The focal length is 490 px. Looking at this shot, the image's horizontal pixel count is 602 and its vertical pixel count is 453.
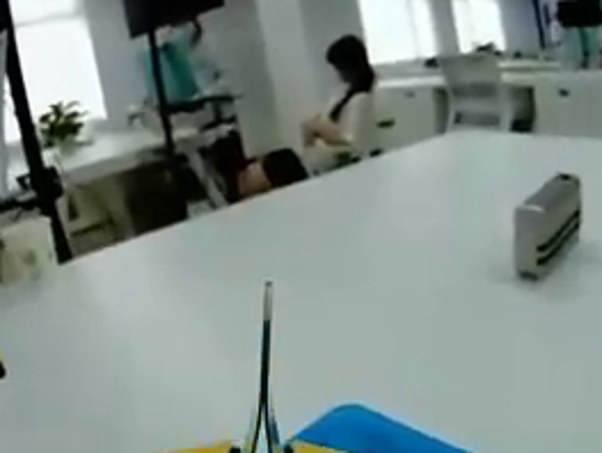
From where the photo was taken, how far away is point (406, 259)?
491 millimetres

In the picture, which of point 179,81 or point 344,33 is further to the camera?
point 344,33

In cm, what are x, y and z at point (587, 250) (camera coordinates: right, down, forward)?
(29.0, 2.6, 42.7)

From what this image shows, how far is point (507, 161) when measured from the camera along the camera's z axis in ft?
2.642

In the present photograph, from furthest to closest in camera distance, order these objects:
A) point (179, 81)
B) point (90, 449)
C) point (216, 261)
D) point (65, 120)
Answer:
point (65, 120) > point (179, 81) > point (216, 261) > point (90, 449)

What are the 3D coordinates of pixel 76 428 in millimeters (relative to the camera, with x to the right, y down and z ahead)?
(-152, 143, 289)

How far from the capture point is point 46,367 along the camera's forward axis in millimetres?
372

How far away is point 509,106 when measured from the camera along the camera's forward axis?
8.843 feet

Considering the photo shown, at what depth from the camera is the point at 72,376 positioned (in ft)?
1.166

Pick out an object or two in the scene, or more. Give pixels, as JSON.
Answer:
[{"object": "tweezers", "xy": [264, 358]}]

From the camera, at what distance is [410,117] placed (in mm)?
3266

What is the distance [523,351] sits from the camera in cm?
30.7

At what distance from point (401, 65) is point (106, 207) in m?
3.752

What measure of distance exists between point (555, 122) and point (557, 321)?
249.4 centimetres

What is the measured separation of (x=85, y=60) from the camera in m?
3.807

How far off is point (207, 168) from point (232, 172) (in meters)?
0.278

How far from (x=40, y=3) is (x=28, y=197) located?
12.658ft
